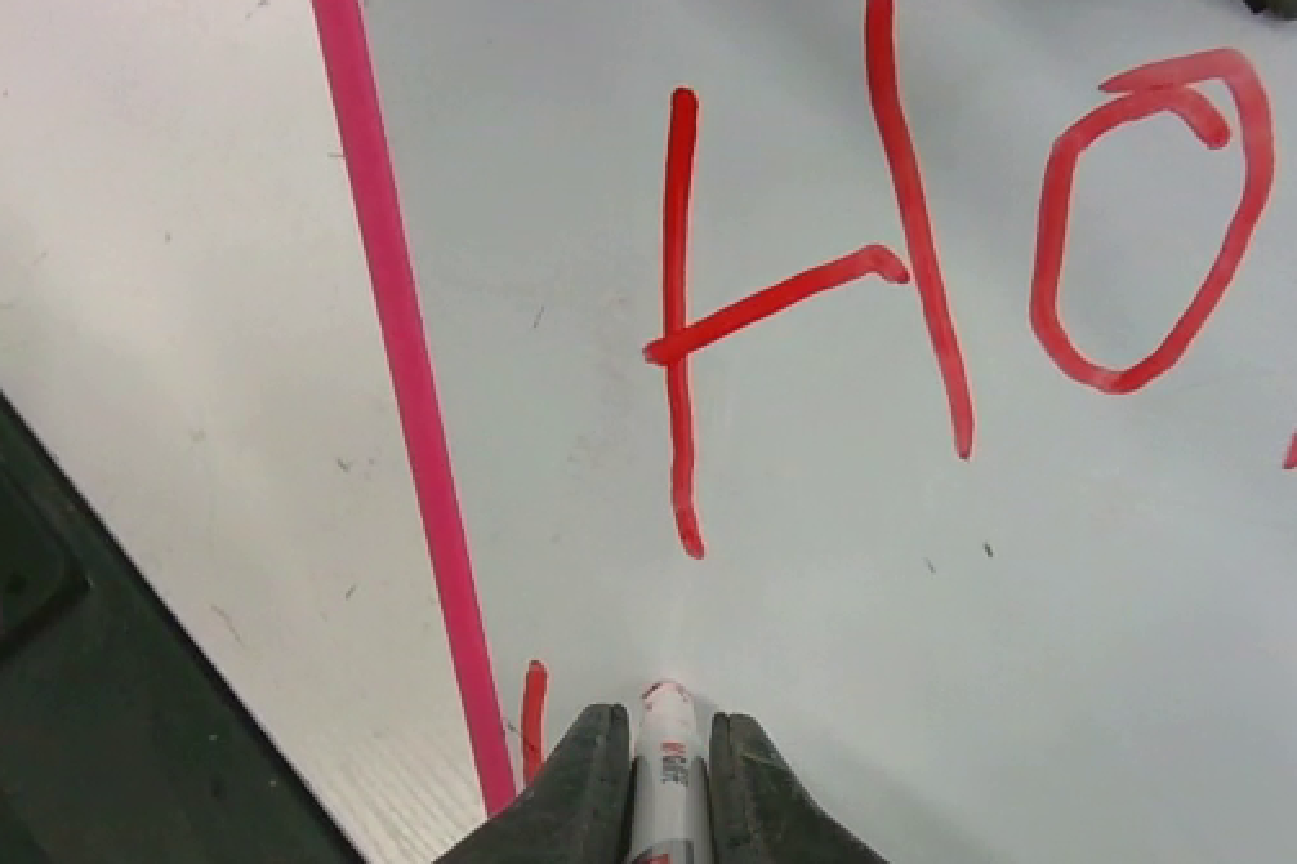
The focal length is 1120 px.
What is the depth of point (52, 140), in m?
0.36
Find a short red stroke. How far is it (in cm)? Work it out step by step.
Location: (1159, 91)
Edge pixels: (1048, 166), (1242, 255)
Apparent size = √((1242 − 1048)² + (255 − 166)²) = 213 px
Real size ≈ 2.9 cm
Distance from the camera = focal length × real size ÷ apparent size = 1120 × 2.9 ÷ 213 = 15.2 cm
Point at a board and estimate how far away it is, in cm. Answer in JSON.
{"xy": [1089, 375], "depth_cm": 15.6}
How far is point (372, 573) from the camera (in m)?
0.31
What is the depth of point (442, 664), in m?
0.30
